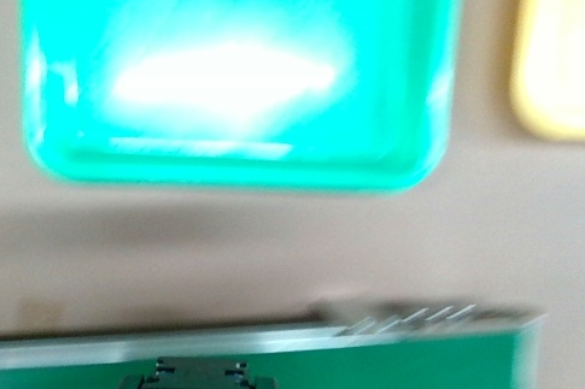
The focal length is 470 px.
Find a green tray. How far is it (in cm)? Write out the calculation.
Location: (273, 65)
Edges: (23, 67), (452, 67)
Span in the image = 452 − 23 = 429 px
Real span ≈ 25.6 cm
Depth = focal length × real span ÷ span in the image = 470 × 25.6 ÷ 429 = 28.0 cm
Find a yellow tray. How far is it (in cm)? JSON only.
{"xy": [562, 83], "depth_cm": 31.1}
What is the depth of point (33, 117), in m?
0.27
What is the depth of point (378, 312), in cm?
29.1
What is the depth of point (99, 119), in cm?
29.2
